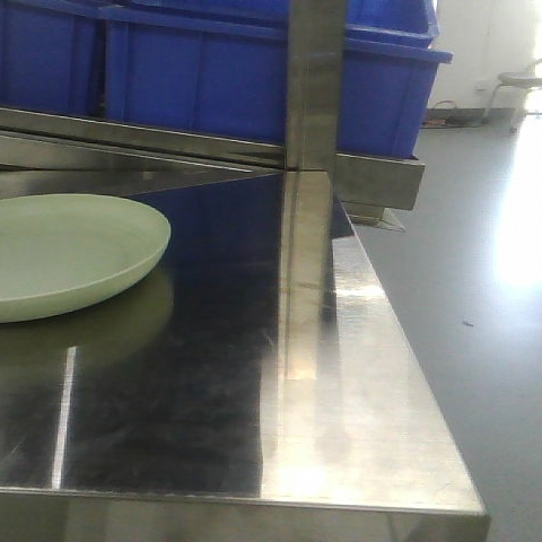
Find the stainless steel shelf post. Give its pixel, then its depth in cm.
(315, 29), 67.2 cm
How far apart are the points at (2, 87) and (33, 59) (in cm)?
6.4
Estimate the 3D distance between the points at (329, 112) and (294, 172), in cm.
8.7
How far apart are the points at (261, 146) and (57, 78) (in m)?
0.34
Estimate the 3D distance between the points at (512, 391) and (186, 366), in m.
1.49
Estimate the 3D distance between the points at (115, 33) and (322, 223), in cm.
38.8
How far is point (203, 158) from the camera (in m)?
0.79
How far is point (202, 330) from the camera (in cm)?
37.1
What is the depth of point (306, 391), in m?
0.31
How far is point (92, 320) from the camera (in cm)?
39.3
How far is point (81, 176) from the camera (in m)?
0.77
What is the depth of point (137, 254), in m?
0.47
